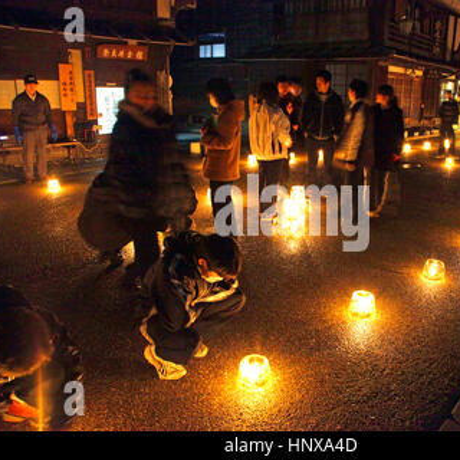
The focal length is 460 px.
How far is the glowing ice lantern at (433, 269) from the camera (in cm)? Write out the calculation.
Endpoints: (433, 258), (433, 281)
True size ≈ 26.6 cm
Size in the image = 281 - 258 = 23 px
Depth = focal length × true size / size in the image = 460 × 26.6 / 23 = 532.0 cm
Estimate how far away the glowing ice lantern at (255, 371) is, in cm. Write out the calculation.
Endpoints: (255, 353), (255, 388)
True size ≈ 25.4 cm
Size in the image = 388 - 353 = 35 px
Depth = focal length × true size / size in the image = 460 × 25.4 / 35 = 333.8 cm
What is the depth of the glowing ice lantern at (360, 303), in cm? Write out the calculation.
Endpoints: (362, 289), (362, 317)
True size ≈ 26.8 cm
Size in the image = 317 - 289 = 28 px
Depth = focal length × true size / size in the image = 460 × 26.8 / 28 = 440.3 cm
